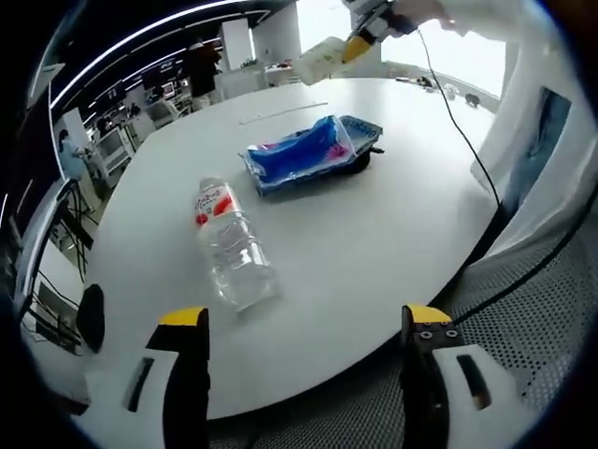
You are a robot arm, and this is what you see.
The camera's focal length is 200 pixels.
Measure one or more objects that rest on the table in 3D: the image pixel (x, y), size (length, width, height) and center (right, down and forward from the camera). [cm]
1. clear plastic bottle: [240, 272], [14.8, 4.9, 5.6], [-7.3, 0.8, 18.9] cm

